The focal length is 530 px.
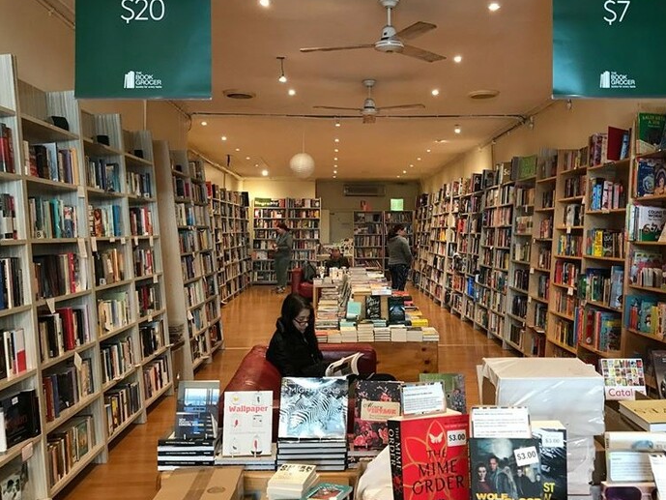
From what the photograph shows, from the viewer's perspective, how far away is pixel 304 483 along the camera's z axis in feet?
6.10

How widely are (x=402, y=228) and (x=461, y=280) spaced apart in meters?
1.77

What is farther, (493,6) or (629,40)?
(493,6)

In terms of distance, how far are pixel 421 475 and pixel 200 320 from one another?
17.6ft

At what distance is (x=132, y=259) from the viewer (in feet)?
15.0

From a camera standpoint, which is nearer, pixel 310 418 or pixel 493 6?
pixel 310 418

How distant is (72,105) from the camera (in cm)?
367

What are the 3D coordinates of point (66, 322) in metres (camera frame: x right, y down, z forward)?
(-1.71, 0.46, 3.51)

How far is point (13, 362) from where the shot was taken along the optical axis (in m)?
2.93

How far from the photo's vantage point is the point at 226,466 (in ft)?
7.09

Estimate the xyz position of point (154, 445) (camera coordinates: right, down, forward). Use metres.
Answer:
(-1.36, 1.50, 4.17)

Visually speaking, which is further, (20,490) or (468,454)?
(20,490)

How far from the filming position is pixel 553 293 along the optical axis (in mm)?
5944

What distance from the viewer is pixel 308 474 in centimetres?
193

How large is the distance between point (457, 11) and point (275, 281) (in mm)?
11879

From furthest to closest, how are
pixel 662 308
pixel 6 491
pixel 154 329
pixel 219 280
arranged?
pixel 219 280 > pixel 154 329 > pixel 662 308 > pixel 6 491

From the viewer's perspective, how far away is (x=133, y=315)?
4520 mm

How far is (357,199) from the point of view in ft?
55.9

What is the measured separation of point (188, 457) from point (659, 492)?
1679 millimetres

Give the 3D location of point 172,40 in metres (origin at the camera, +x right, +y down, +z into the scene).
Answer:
(-0.76, -0.99, 2.55)

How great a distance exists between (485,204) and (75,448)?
23.0 ft

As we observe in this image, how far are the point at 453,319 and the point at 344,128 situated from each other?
3.89 m

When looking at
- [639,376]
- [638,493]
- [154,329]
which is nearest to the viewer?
[638,493]
